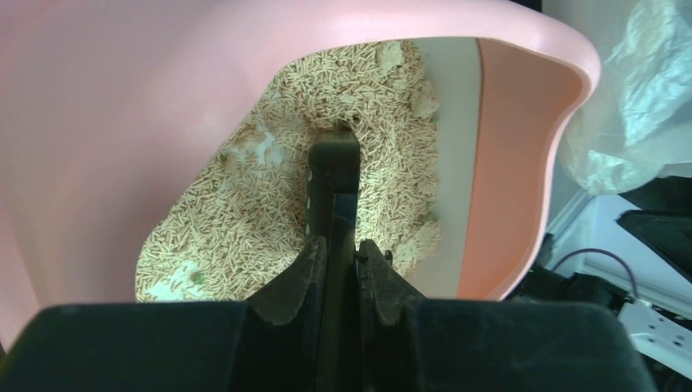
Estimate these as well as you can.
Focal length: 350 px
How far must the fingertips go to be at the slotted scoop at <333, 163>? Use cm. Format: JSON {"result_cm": 4.5}
